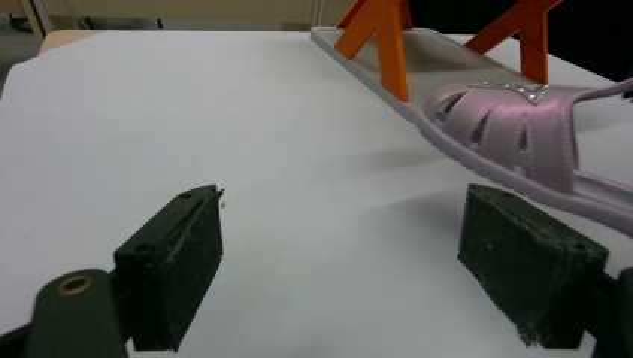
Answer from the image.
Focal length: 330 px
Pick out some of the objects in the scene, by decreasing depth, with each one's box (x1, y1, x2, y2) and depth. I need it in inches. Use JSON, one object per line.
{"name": "orange plastic stand", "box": [466, 0, 563, 84], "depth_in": 16.5}
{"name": "orange plastic stand", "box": [334, 0, 412, 101], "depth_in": 12.5}
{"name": "pink sandal", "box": [417, 78, 633, 237], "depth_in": 5.8}

